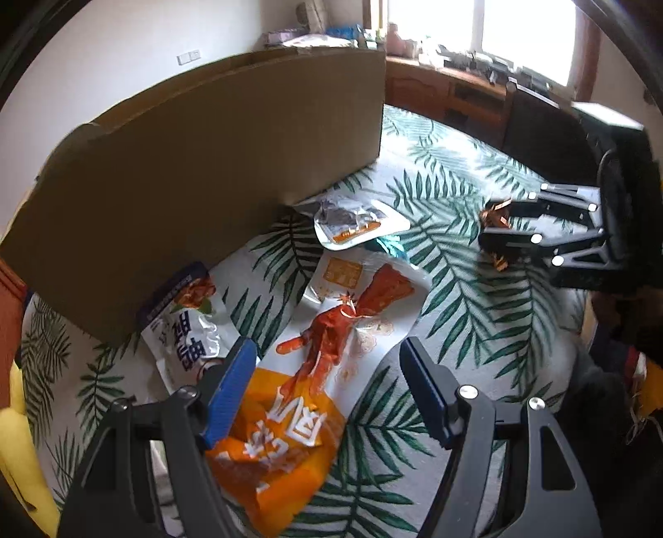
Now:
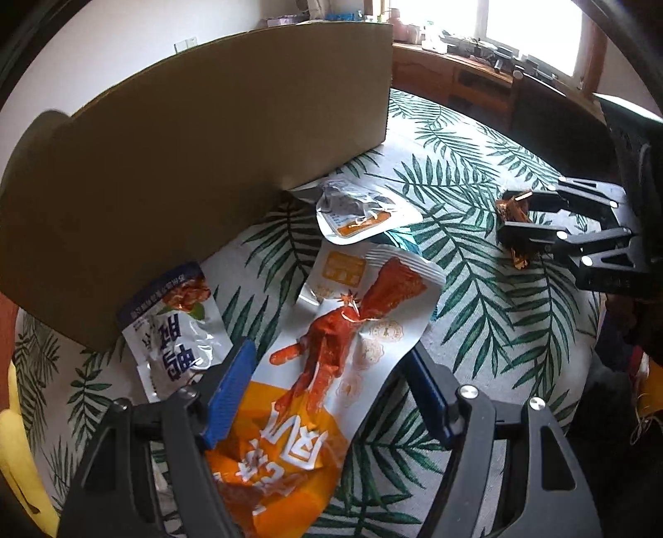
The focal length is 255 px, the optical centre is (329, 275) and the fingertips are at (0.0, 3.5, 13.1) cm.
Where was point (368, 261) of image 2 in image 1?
[364, 267]
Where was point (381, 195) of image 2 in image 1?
[373, 207]
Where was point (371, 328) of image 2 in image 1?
[366, 324]
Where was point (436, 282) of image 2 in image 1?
[423, 285]
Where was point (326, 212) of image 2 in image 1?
[323, 223]
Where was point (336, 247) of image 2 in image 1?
[335, 254]
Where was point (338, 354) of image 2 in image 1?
[337, 344]
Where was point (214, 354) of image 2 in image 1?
[222, 343]
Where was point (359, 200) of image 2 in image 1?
[352, 212]
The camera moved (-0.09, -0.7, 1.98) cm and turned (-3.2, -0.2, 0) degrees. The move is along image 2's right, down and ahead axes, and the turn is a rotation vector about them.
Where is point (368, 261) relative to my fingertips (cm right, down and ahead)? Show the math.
Match in image 1: (364, 267)
Lens distortion: small
Corrected for the turn = (364, 267) rotated by (3.2, 0.2, 0) degrees = (365, 253)
Parallax in y = 253 - 261 = -8 px, too small to triangulate
Depth ≈ 12.5 cm
Right of the camera = (x - centre x) × depth / focal length = (368 - 329) × 12.5 / 255 = 1.9 cm
Down from the camera = (y - centre y) × depth / focal length = (261 - 275) × 12.5 / 255 = -0.7 cm
From the fingertips = (right, down, depth) - fingertips = (1.9, -0.7, 12.5) - (0.0, 3.5, 13.1) = (1.9, -4.2, -0.6) cm
Is that point where the fingertips would close? no
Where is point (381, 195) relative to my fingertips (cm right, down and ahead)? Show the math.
Match in image 1: (373, 207)
Lens distortion: small
Corrected for the turn = (373, 207) rotated by (3.2, 0.2, 0) degrees = (375, 191)
Parallax in x = 375 - 381 = -6 px, too small to triangulate
Depth ≈ 15.4 cm
Right of the camera ≈ 3.3 cm
Down from the camera ≈ -5.1 cm
From the fingertips = (right, down, depth) - fingertips = (3.3, -5.1, 15.4) - (0.0, 3.5, 13.1) = (3.3, -8.6, 2.3) cm
Is that point where the fingertips would close? no
